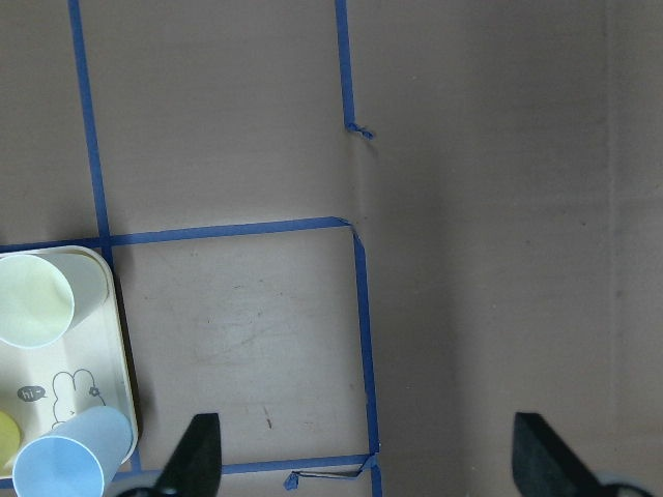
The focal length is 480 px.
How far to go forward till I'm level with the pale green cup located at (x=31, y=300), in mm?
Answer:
Estimated 297mm.
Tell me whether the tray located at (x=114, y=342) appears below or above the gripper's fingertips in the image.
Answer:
The tray located at (x=114, y=342) appears above the gripper's fingertips in the image.
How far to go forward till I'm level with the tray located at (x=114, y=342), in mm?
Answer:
Estimated 300mm.
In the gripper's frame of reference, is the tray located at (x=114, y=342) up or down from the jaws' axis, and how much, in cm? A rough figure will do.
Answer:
The gripper should go 7cm down.
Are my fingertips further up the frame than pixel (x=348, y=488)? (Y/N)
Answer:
Y.
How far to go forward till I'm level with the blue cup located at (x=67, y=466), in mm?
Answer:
Estimated 269mm.
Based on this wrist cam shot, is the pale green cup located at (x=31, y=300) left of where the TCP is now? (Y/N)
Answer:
Y
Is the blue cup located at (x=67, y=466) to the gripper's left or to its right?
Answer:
My answer: left.
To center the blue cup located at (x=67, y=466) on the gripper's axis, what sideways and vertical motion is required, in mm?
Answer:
It's 265mm to the left and 177mm down.
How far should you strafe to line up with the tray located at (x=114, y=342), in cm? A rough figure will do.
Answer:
Around 23cm to the left.
